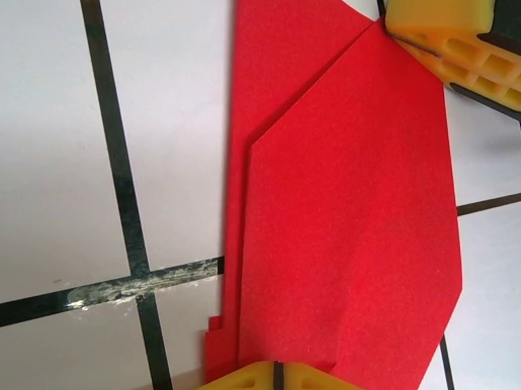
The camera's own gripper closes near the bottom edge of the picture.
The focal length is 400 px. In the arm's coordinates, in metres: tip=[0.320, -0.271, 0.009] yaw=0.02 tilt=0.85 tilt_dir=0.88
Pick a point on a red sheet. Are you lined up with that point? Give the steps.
Red sheet: at (342, 263)
Going straight down, the gripper lands at: (267, 380)
Error right in the picture ≈ 0.025 m
Error up in the picture ≈ 0.030 m
Picture right, in the arm's axes = (cos(yaw), sin(yaw)) = (cos(0.02), sin(0.02)) = (1.000, 0.020)
Picture up, in the arm's axes = (-sin(yaw), cos(yaw)) = (-0.020, 1.000)
Move = error right · picture right + error up · picture up = 0.025 · (1.000, 0.020) + 0.030 · (-0.020, 1.000) = (0.024, 0.030) m
Target = tip + move = (0.320, -0.271) + (0.024, 0.030) = (0.344, -0.241) m
Distance to move = √(0.024² + 0.030²) = 0.038 m
Lined up (within 0.02 m)? 0.038 ≥ 0.02, so no
